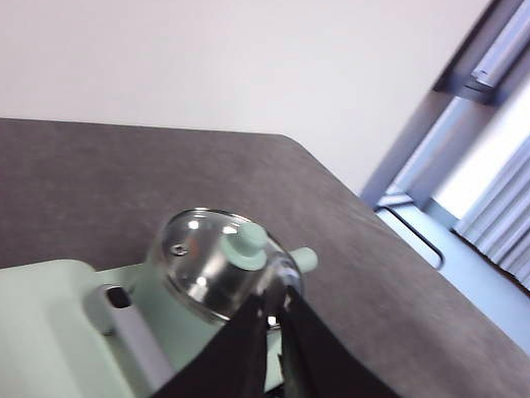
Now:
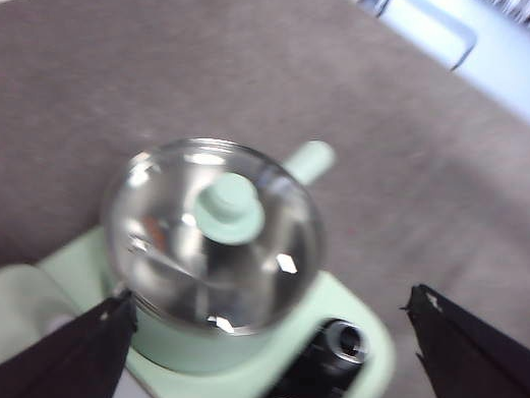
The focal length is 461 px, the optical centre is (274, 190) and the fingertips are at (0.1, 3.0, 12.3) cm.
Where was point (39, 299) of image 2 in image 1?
[84, 283]
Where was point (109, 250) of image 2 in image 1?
[157, 251]
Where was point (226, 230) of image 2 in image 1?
[241, 259]
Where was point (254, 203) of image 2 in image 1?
[265, 248]
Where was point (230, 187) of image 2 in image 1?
[252, 231]
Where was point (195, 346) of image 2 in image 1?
[197, 329]
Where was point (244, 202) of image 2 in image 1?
[259, 243]
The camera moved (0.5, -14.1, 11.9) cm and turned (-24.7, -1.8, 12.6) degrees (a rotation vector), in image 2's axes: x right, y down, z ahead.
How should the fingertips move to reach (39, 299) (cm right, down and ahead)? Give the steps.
Match in image 1: (84, 283)
Lens distortion: small
With the camera's turn undone = (84, 283) rotated by (24.7, 1.8, -12.6) degrees = (105, 120)
Parallax in y = 120 - 299 = -179 px
Pixels from centre = 120 - 190 = -70 px
Depth = (focal length * move down - pixels from centre * move ahead) / parallax = (461 * (-14.1) - (-70) * 11.9) / (-179) = (-6500.1 - (-833)) / (-179) = -5667.1 / (-179) = 31.7 cm
Right of the camera ~ -16.0 cm
Down from the camera ~ 7.4 cm
From the fingertips = (right, down, depth) - fingertips = (-16.0, 7.4, 31.7) - (0.1, 3.0, 12.3) = (-16.1, 4.4, 19.4) cm
Is that point where the fingertips would close? no
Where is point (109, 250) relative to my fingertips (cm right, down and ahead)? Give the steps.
Match in image 1: (157, 251)
Lens distortion: small
With the camera's turn undone = (157, 251) rotated by (24.7, 1.8, -12.6) degrees = (164, 73)
Parallax in y = 73 - 250 = -177 px
Pixels from centre = 73 - 190 = -117 px
Depth = (focal length * move down - pixels from centre * move ahead) / parallax = (461 * (-14.1) - (-117) * 11.9) / (-177) = (-6500.1 - (-1392.3)) / (-177) = -5107.8 / (-177) = 28.9 cm
Right of the camera = (x - centre x) * depth / focal length = (109 - 274) * 28.9 / 461 = -10.3 cm
Down from the camera = (y - centre y) * depth / focal length = (250 - 190) * 28.9 / 461 = 3.8 cm
From the fingertips = (right, down, depth) - fingertips = (-10.3, 3.8, 28.9) - (0.1, 3.0, 12.3) = (-10.4, 0.8, 16.6) cm
Is that point where the fingertips would close? no
